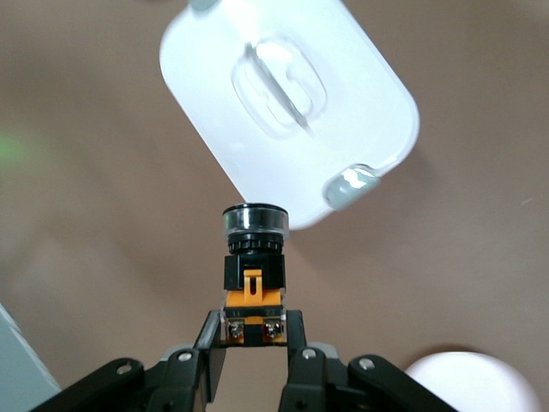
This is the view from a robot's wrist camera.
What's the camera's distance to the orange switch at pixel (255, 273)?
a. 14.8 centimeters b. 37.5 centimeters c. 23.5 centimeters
a
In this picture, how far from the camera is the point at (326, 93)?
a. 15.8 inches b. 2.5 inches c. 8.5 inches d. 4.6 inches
a
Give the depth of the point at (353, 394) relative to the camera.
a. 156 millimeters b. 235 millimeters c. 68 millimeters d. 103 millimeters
d
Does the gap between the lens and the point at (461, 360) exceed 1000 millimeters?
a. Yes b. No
b
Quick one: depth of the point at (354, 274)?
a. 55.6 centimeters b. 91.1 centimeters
a
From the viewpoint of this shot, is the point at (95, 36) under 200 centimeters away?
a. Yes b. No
a
